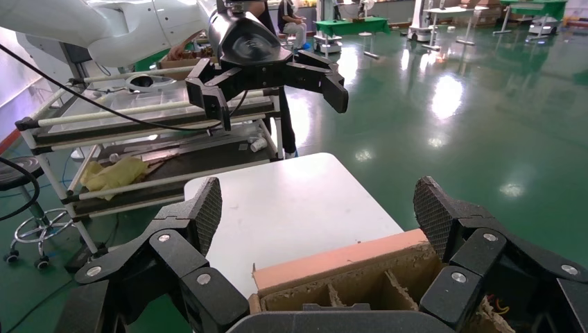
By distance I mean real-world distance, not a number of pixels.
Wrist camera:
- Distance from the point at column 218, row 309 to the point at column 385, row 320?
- 3.9 cm.
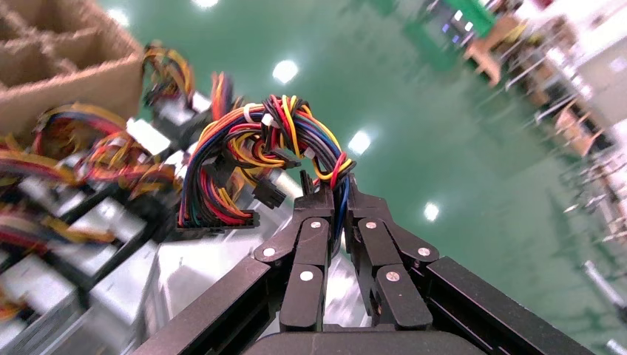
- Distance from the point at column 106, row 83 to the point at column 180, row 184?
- 19.0 cm.
